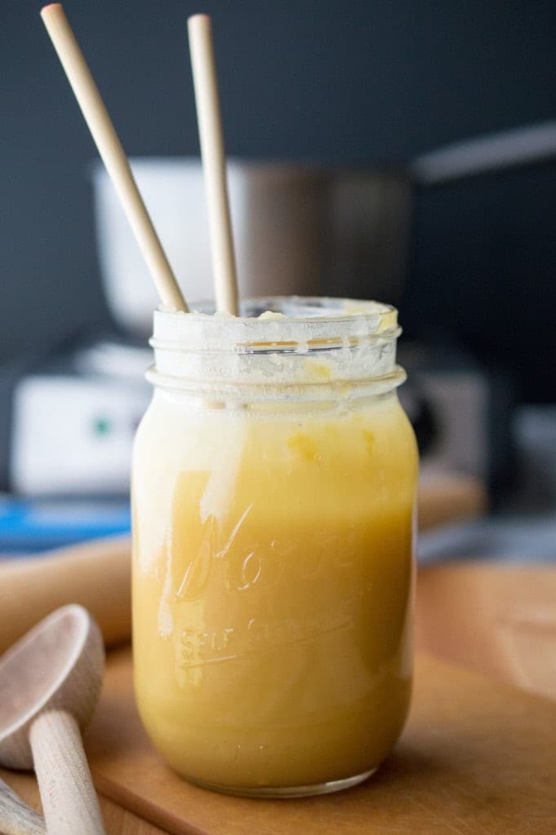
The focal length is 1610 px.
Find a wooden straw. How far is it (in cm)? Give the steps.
Location: (212, 162)
Opposite edges: (197, 14), (230, 312)
Apparent size = √((230 - 197)² + (312 - 14)²) = 300 px
Real size ≈ 8.7 cm
Distance from the camera = focal length × real size / apparent size = 1610 × 8.7 / 300 = 46.7 cm
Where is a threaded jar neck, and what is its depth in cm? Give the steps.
Location: (278, 349)
Opposite edges: (154, 354), (395, 346)
Apparent size = √((395 - 154)² + (354 - 346)²) = 241 px
Real size ≈ 6.7 cm
Distance from the camera = focal length × real size / apparent size = 1610 × 6.7 / 241 = 44.8 cm
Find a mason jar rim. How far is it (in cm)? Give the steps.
Location: (276, 325)
Opposite edges: (153, 331), (396, 318)
Apparent size = √((396 - 153)² + (331 - 318)²) = 243 px
Real size ≈ 6.8 cm
Distance from the camera = focal length × real size / apparent size = 1610 × 6.8 / 243 = 45.1 cm
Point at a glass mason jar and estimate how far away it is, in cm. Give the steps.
Location: (276, 545)
Opposite edges: (269, 795), (282, 298)
Apparent size = √((282 - 269)² + (795 - 298)²) = 497 px
Real size ≈ 14.0 cm
Distance from the camera = focal length × real size / apparent size = 1610 × 14.0 / 497 = 45.4 cm
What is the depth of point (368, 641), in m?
0.457
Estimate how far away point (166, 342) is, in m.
0.457
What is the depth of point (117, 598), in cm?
57.1
